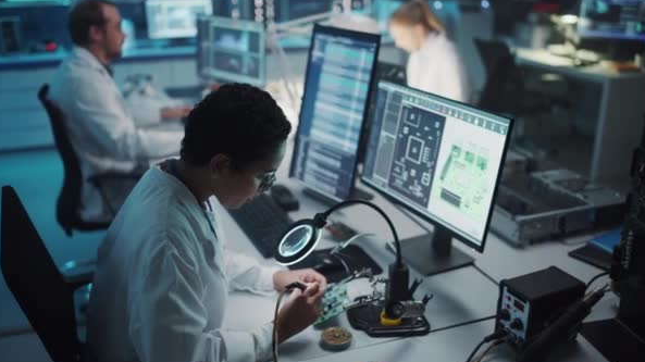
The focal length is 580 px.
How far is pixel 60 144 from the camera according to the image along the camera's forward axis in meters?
2.30

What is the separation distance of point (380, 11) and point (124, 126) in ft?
12.4

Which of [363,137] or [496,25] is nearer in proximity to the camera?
[363,137]

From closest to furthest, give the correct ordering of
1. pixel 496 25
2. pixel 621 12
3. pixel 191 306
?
pixel 191 306, pixel 621 12, pixel 496 25

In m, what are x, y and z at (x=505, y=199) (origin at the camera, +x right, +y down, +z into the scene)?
(0.54, 0.06, 1.73)

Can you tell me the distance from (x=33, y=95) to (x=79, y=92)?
2.31m

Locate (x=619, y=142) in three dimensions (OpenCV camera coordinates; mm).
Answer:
(2066, -265, 4037)

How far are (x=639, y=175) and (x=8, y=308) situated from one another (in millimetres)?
2392

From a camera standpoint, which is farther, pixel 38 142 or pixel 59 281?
pixel 38 142

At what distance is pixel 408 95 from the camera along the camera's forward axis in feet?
4.79

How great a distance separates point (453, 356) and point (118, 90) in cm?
209

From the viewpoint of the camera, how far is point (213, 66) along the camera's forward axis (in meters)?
3.32

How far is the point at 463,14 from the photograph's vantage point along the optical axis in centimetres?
542

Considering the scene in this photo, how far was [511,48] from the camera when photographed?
16.8ft

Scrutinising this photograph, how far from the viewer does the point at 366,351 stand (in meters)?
1.16

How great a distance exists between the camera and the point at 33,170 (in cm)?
422

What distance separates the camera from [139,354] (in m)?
1.03

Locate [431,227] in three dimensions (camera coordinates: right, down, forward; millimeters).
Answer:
(326, 140, 1742)

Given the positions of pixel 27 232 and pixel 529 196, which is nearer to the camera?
pixel 27 232

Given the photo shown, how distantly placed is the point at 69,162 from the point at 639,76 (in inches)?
144

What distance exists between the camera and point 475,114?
1275 mm

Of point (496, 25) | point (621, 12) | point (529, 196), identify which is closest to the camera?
point (529, 196)

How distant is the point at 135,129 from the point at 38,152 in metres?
2.39
